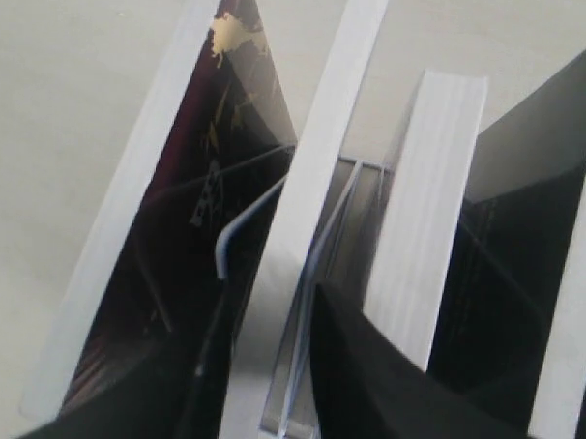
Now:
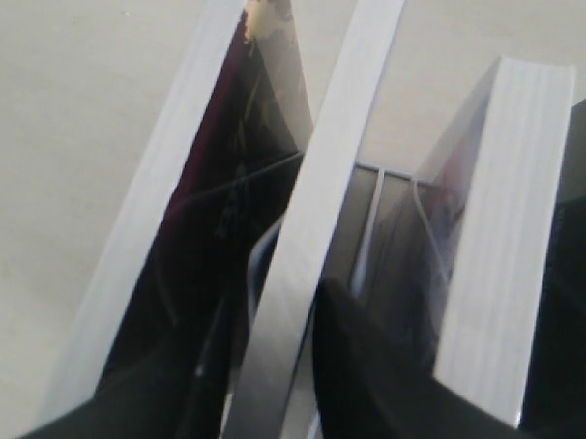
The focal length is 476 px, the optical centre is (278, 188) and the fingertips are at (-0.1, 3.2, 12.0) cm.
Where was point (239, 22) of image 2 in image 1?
[206, 40]
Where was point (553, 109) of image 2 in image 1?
[466, 118]
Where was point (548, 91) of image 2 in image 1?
[463, 101]
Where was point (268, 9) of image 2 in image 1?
[235, 24]
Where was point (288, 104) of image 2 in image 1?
[262, 105]
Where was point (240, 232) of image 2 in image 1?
[214, 221]
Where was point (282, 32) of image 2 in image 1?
[252, 42]
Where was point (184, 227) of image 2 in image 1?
[160, 217]
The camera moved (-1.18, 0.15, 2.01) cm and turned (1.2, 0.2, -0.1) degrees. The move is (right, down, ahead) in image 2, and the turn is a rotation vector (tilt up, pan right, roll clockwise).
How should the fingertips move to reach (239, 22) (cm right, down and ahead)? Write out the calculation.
In image 1: (206, 40)
Lens distortion: small
Without the rotation = (206, 40) rotated by (-1.2, -0.2, 0.1) degrees = (205, 51)
Shift in x = 205 − 239 = -34 px
Pixels from centre = 205 − 278 = -73 px
Depth = (focal length × move right − pixels from centre × move ahead) / shift = (476 × (-1.18) − (-73) × 2.01) / (-34) = (-561.68 − (-146.73)) / (-34) = -414.95 / (-34) = 12.2 cm
Right of the camera = (x − centre x) × depth / focal length = (239 − 278) × 12.2 / 476 = -1.0 cm
Down from the camera = (y − centre y) × depth / focal length = (22 − 188) × 12.2 / 476 = -4.3 cm
From the fingertips = (right, down, depth) − fingertips = (-1.0, -4.3, 12.2) − (-0.1, 3.2, 12.0) = (-0.9, -7.5, 0.2) cm
Is that point where the fingertips would close? no
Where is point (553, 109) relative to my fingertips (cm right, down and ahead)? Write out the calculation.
In image 1: (466, 118)
Lens distortion: small
Without the rotation = (466, 118) rotated by (-1.2, -0.2, 0.1) degrees = (464, 129)
Shift in x = 464 − 553 = -89 px
Pixels from centre = 464 − 278 = 186 px
Depth = (focal length × move right − pixels from centre × move ahead) / shift = (476 × (-1.18) − 186 × 2.01) / (-89) = (-561.68 − 373.86) / (-89) = -935.54 / (-89) = 10.5 cm
Right of the camera = (x − centre x) × depth / focal length = (553 − 278) × 10.5 / 476 = 6.1 cm
Down from the camera = (y − centre y) × depth / focal length = (109 − 188) × 10.5 / 476 = -1.7 cm
From the fingertips = (right, down, depth) − fingertips = (6.1, -1.7, 10.5) − (-0.1, 3.2, 12.0) = (6.2, -4.9, -1.5) cm
Is that point where the fingertips would close? no
